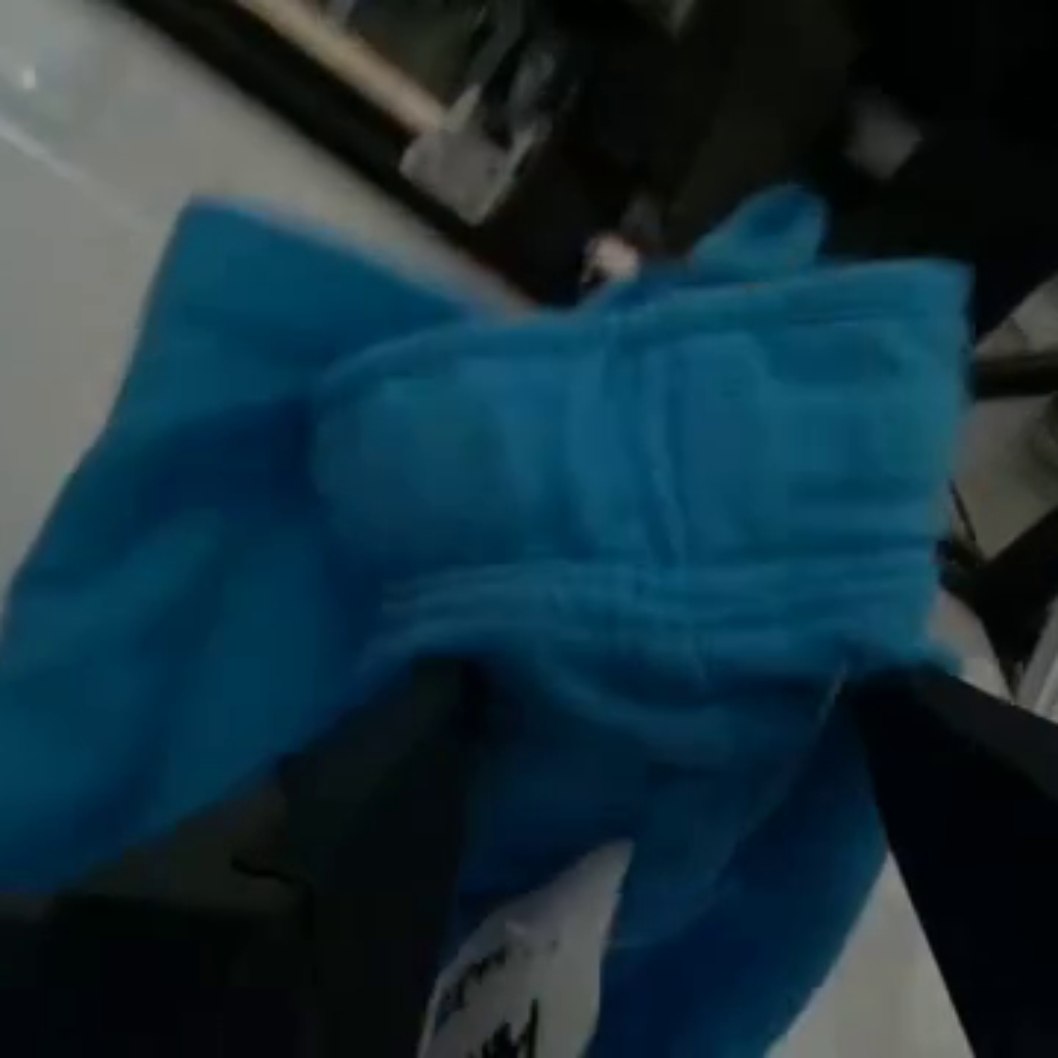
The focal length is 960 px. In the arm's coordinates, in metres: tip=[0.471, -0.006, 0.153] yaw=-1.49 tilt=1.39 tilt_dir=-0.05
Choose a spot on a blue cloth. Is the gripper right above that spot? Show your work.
Blue cloth: at (603, 495)
Spot straight below the gripper: (695, 704)
Gap right in the image ≈ -0.021 m
Gap up in the image ≈ 0.009 m
Image right, in the arm's axes = (cos(yaw), sin(yaw)) = (cos(-1.49), sin(-1.49)) = (0.081, -0.997)
Image up, in the arm's axes = (-sin(yaw), cos(yaw)) = (0.997, 0.081)
Move = gap right × image right + gap up × image up = -0.021 × (0.081, -0.997) + 0.009 × (0.997, 0.081) = (0.007, 0.022) m
New position = tip + move = (0.471, -0.006) + (0.007, 0.022) = (0.478, 0.016) m
Length of the move = √(0.007² + 0.022²) = 0.023 m
Lined up (within 0.02 m)? 0.023 ≥ 0.02, so no
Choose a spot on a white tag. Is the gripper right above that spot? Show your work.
White tag: at (518, 985)
Spot straight below the gripper: (695, 704)
Gap right in the image ≈ -0.003 m
Gap up in the image ≈ -0.020 m
Image right, in the arm's axes = (cos(yaw), sin(yaw)) = (cos(-1.49), sin(-1.49)) = (0.081, -0.997)
Image up, in the arm's axes = (-sin(yaw), cos(yaw)) = (0.997, 0.081)
Move = gap right × image right + gap up × image up = -0.003 × (0.081, -0.997) + (-0.020) × (0.997, 0.081) = (-0.020, 0.001) m
New position = tip + move = (0.471, -0.006) + (-0.020, 0.001) = (0.451, -0.005) m
Length of the move = √((-0.020)² + 0.001²) = 0.02002 m
Lined up (within 0.02 m)? 0.02002 ≥ 0.02, so no
